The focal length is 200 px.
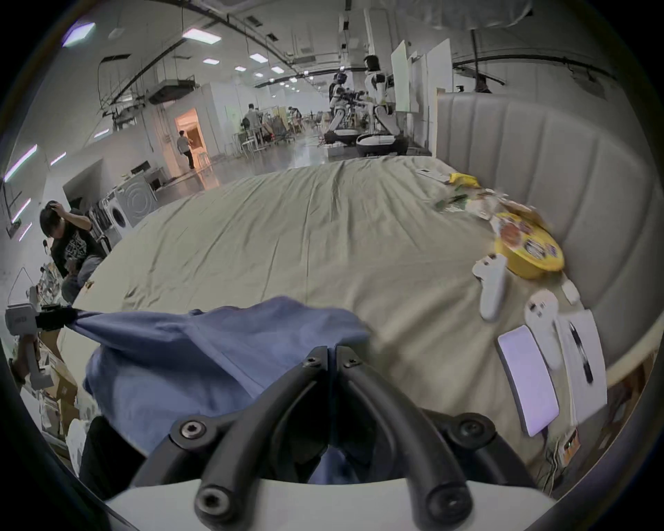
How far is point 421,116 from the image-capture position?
2.55 m

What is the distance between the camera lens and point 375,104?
6.291 feet

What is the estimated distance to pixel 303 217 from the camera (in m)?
0.50

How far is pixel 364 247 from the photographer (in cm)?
38.6

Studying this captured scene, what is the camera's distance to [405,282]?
0.31 metres

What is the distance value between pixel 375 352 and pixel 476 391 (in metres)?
0.15

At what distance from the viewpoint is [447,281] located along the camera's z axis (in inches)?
11.69

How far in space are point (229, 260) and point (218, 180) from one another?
4127mm

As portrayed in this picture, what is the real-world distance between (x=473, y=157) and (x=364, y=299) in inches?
27.03

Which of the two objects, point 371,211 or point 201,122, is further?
point 201,122

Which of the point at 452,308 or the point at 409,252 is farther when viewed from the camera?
the point at 409,252

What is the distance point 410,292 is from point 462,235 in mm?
214

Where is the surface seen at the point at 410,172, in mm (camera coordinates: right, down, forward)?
(307, -365, 673)

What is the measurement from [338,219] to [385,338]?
1.033ft

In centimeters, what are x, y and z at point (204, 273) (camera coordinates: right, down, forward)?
(-29.4, 1.8, 38.9)

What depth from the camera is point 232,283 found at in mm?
357

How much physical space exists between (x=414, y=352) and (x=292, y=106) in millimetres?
7050

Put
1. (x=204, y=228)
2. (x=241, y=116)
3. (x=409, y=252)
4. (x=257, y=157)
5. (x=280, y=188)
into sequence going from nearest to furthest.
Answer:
(x=409, y=252) → (x=204, y=228) → (x=280, y=188) → (x=257, y=157) → (x=241, y=116)

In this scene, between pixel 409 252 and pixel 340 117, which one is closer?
pixel 409 252

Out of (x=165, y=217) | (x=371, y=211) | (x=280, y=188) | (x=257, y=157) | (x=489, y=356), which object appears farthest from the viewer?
(x=257, y=157)

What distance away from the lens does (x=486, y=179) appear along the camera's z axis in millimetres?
490

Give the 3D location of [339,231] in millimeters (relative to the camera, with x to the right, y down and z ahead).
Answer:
(17, -75, 432)

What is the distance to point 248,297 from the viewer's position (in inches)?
12.92
